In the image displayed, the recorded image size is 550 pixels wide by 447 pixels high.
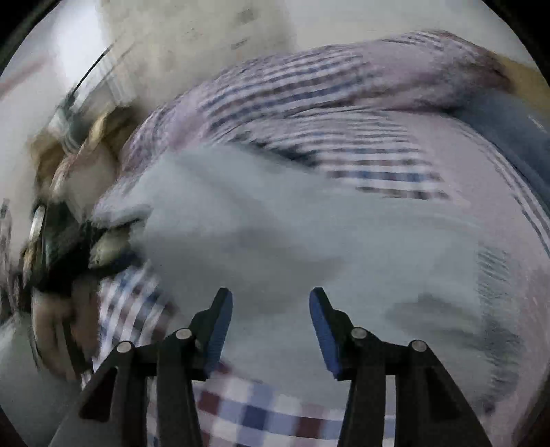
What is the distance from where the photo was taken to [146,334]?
21.9 cm

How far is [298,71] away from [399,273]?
2.343ft

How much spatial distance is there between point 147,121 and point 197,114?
328 millimetres

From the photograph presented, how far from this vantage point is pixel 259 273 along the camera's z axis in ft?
0.81

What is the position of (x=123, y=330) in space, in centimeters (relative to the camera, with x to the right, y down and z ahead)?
(-21.5, 13.5, 23.0)

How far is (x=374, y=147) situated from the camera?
0.40 m

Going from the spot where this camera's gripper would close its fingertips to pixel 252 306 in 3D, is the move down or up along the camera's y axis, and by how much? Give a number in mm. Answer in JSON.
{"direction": "down", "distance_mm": 37}

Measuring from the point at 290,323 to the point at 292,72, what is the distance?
75.9cm

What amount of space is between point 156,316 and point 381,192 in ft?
1.25

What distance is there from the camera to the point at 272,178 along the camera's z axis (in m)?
0.35

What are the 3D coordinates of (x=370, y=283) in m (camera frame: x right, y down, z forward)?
(0.107, 0.050, 0.209)

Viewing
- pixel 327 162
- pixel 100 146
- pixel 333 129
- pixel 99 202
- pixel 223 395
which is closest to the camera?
pixel 223 395

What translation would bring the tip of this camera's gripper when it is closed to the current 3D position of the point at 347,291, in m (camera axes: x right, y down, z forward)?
(0.080, 0.020, 0.081)

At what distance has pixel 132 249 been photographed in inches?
10.43

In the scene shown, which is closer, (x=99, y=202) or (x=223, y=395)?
(x=223, y=395)

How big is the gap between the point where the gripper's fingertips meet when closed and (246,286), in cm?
11.4

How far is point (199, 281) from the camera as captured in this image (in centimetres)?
25.2

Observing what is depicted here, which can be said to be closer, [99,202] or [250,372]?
[250,372]

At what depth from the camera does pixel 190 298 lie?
24.1 centimetres

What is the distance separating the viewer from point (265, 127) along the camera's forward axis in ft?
2.09

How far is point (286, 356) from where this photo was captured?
17.4cm

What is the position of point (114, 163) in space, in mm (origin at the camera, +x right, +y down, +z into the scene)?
(-1124, -530, 1134)

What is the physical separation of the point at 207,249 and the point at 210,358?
0.700 ft

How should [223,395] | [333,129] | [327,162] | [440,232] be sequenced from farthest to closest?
1. [333,129]
2. [327,162]
3. [440,232]
4. [223,395]

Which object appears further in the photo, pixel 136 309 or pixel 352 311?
pixel 136 309

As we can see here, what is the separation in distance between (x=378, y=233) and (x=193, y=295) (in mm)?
250

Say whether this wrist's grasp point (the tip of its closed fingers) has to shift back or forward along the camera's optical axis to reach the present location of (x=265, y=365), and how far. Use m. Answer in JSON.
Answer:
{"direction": "forward", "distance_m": 0.041}
